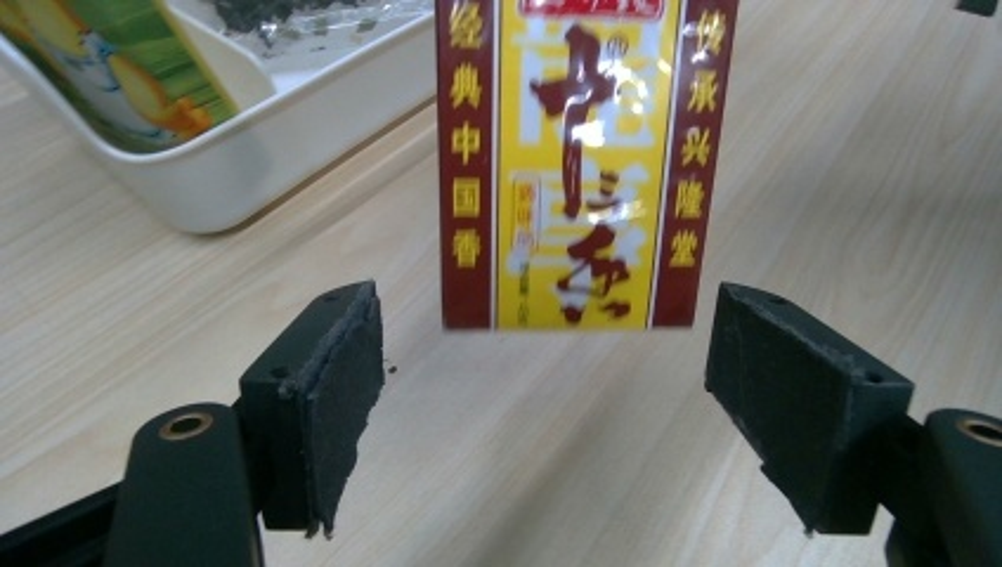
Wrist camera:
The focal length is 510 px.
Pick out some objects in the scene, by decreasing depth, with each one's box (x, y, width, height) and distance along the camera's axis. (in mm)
- white plastic tray: [0, 14, 435, 220]; 196 mm
- yellow and maroon box: [437, 0, 300, 328]; 108 mm

